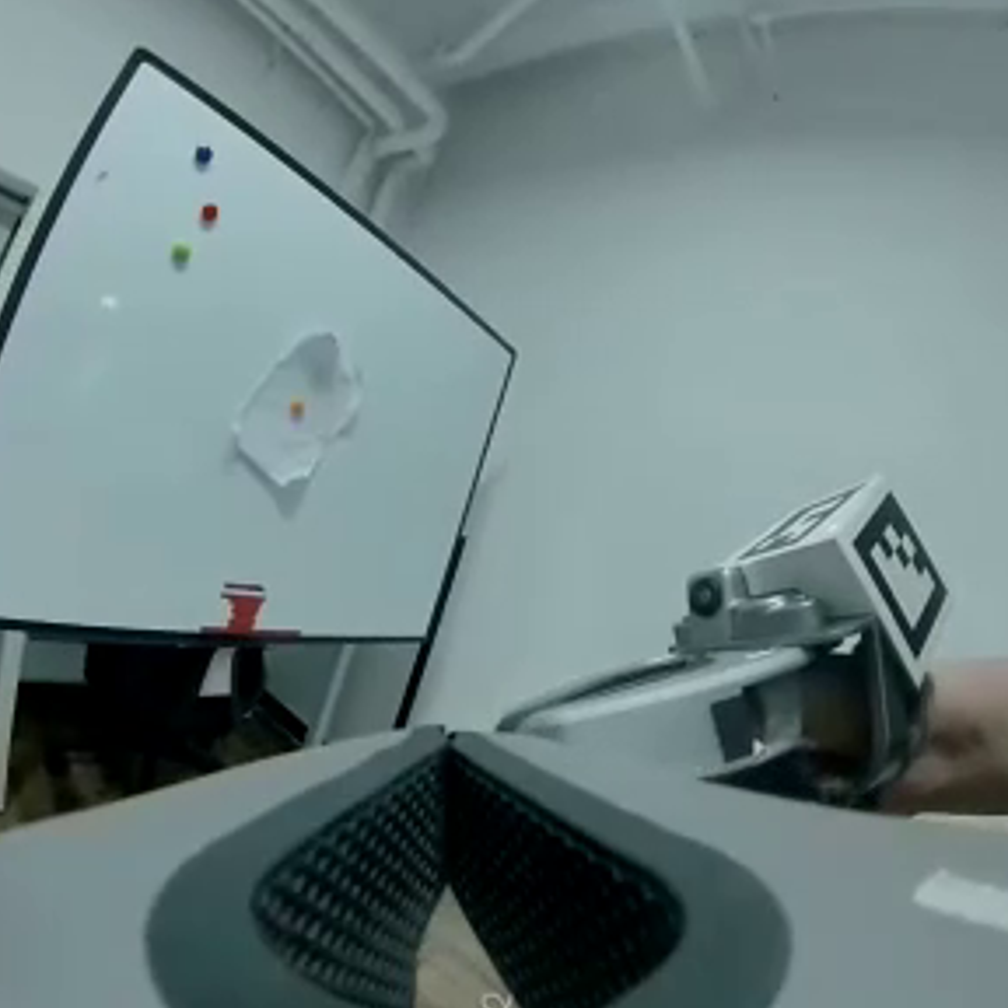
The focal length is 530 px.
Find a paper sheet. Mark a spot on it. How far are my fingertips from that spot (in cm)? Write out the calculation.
Where the fingertips would meet: pixel (483, 720), depth ≈ 11.0 cm
Paper sheet: pixel (295, 404), depth ≈ 98.6 cm
Forward = object depth − fingertip depth = 98.6 − 11.0 = 87.6 cm
Right of the fingertips ≈ -29.9 cm
Down from the fingertips ≈ -19.5 cm
Straight-line distance = √(forward² + right² + down²) = √(87.6² + (-29.9)² + (-19.5)²) = 94.6 cm
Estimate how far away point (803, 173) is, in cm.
152.8
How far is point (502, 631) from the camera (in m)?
1.828
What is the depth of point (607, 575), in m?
1.667
